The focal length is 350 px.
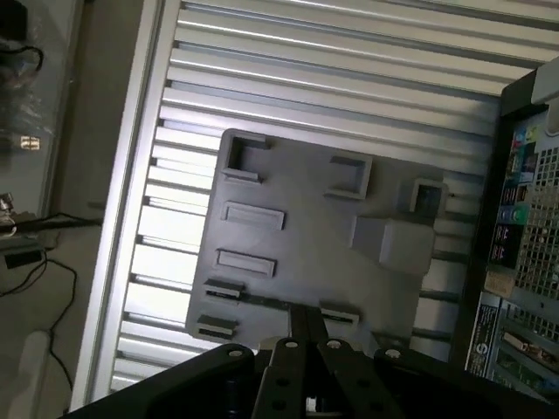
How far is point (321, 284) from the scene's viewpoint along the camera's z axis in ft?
1.083

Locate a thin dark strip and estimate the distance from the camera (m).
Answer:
[261,299], 0.330 m

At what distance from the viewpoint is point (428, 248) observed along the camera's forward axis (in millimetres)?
190

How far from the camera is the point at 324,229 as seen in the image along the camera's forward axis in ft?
1.082

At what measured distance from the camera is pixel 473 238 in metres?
0.324

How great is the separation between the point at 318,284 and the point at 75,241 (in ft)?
3.903

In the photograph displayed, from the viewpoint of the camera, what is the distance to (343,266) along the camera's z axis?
0.329 m

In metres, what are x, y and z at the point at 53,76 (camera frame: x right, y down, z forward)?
(-0.733, -0.447, 1.106)

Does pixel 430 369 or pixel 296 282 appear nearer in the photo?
pixel 430 369

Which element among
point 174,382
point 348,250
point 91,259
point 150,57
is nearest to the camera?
point 174,382

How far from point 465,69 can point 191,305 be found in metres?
0.354

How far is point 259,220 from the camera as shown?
32.7cm

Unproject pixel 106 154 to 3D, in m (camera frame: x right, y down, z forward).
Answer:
(-0.599, -0.206, 1.184)

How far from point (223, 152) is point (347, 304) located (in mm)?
190

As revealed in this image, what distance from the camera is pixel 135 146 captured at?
354 mm

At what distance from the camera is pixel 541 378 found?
9.67 inches

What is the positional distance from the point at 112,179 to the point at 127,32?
1.096m

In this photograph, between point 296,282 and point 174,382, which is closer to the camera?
point 174,382
